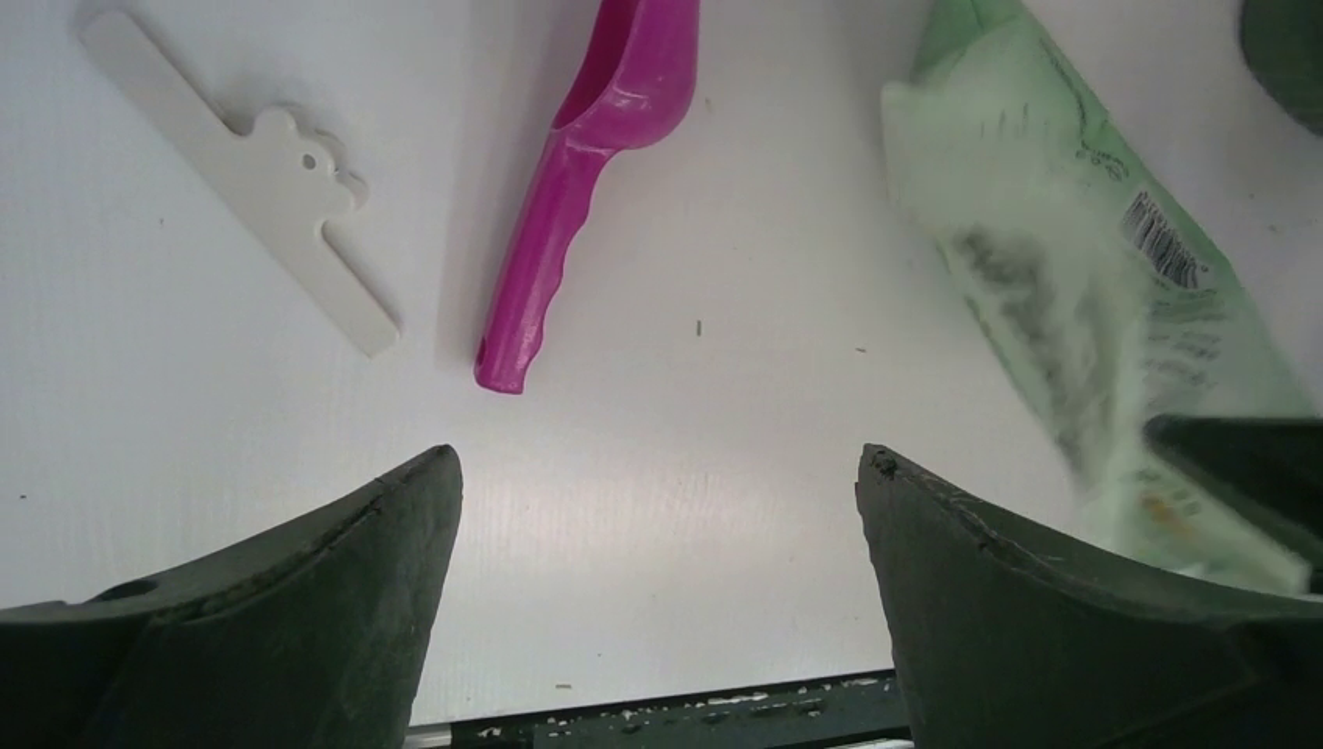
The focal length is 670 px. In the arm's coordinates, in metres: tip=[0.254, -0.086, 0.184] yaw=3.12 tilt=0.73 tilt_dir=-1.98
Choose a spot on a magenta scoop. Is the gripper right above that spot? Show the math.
Magenta scoop: pixel (631, 92)
Going straight down, the gripper lands at: (544, 346)
Offset right in the picture ≈ 0.031 m
Offset up in the picture ≈ 0.101 m
Picture right, in the arm's axes = (cos(yaw), sin(yaw)) = (cos(3.12), sin(3.12)) = (-1.000, 0.022)
Picture up, in the arm's axes = (-sin(yaw), cos(yaw)) = (-0.022, -1.000)
Move = offset right · picture right + offset up · picture up = 0.031 · (-1.000, 0.022) + 0.101 · (-0.022, -1.000) = (-0.033, -0.100) m
Goal = tip + move = (0.254, -0.086) + (-0.033, -0.100) = (0.221, -0.186) m
Distance to move = √((-0.033)² + (-0.100)²) = 0.105 m
Lined up (within 0.02 m)? 0.105 ≥ 0.02, so no
